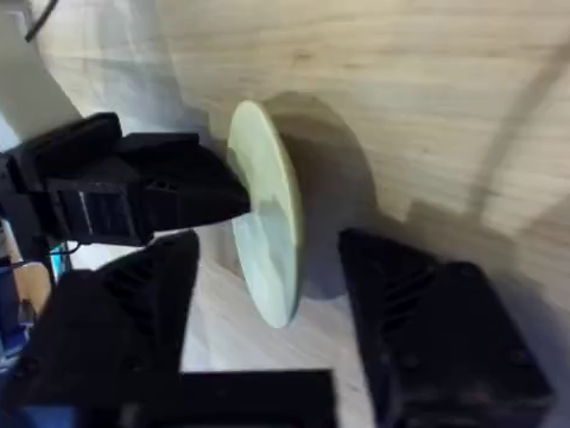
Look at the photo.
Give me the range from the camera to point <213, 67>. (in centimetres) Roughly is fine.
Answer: approximately 26 centimetres
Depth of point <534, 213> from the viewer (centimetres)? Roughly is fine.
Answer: approximately 15 centimetres
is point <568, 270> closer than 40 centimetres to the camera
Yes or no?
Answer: yes
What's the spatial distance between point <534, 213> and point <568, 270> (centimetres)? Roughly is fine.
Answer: approximately 2 centimetres
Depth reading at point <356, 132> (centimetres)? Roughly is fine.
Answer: approximately 19 centimetres
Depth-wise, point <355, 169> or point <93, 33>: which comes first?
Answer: point <355, 169>
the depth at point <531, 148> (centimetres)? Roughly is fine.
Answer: approximately 14 centimetres
